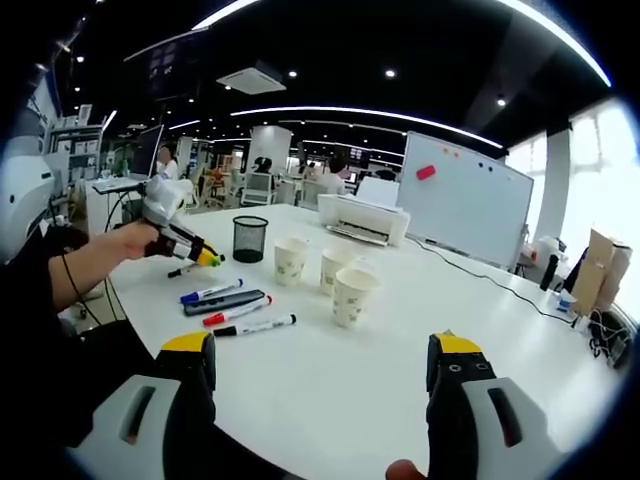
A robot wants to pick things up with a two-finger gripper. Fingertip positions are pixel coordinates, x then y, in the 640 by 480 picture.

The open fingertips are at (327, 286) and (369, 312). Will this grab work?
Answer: Yes

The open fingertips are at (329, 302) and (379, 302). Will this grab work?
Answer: Yes

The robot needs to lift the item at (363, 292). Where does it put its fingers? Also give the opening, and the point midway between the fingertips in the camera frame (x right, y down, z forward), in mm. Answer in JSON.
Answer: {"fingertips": [[328, 296], [374, 303]], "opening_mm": 79, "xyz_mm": [50, 93, 328]}

